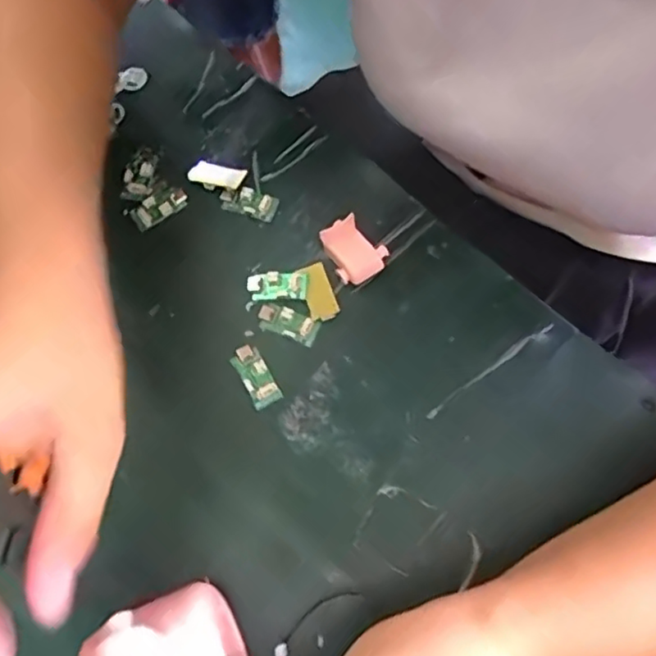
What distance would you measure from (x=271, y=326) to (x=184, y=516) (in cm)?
10.2

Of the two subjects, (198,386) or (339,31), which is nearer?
(198,386)

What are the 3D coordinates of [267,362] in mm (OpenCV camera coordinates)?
(-31, 18, 313)

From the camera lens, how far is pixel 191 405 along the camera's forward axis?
30.7 cm

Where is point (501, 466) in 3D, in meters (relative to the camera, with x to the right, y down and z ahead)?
(0.083, 0.066, 0.290)

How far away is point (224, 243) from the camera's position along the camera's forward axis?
1.100ft

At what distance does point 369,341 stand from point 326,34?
1294 mm

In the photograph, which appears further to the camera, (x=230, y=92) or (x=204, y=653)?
(x=230, y=92)

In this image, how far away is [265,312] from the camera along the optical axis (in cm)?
32.0

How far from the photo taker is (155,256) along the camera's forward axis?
33.6 centimetres

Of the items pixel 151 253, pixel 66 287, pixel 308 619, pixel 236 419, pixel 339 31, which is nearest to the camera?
pixel 66 287

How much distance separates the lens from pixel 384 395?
11.94 inches

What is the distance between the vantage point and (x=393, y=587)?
0.906 ft

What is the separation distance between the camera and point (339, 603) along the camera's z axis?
27.5 cm

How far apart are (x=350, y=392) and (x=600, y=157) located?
0.153 m

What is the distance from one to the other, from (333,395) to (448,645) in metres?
0.136

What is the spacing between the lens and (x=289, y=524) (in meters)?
0.286

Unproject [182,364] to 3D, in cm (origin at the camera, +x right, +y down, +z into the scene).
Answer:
(-7.5, 1.9, 31.4)

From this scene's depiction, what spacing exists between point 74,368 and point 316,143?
0.213 m

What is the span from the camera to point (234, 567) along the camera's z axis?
0.921ft

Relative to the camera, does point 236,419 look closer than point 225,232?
Yes

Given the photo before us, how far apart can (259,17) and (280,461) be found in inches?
24.86

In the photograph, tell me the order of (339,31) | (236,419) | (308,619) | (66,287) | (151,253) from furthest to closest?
(339,31) → (151,253) → (236,419) → (308,619) → (66,287)
